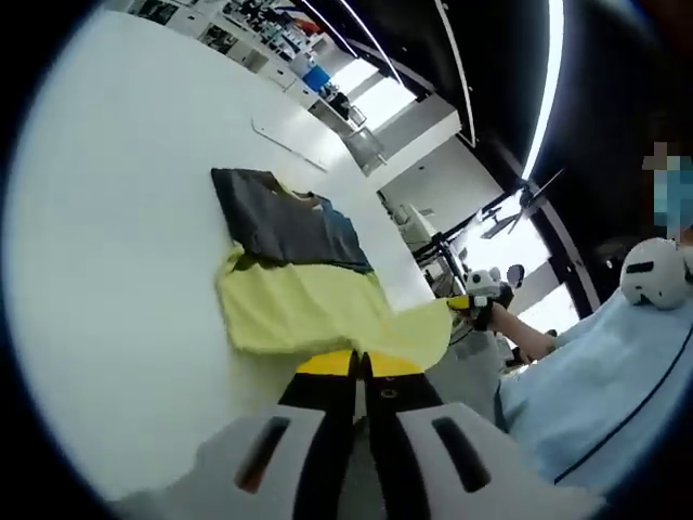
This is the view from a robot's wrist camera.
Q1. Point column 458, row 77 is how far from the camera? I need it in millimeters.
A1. 2696 millimeters

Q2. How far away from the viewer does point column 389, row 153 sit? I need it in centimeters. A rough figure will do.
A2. 417 centimeters

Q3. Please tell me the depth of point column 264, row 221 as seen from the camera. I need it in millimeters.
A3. 288 millimeters

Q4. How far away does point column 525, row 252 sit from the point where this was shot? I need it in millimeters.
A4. 3744 millimeters

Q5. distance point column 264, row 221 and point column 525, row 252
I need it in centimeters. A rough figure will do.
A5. 496 centimeters

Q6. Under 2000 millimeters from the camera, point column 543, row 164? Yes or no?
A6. No

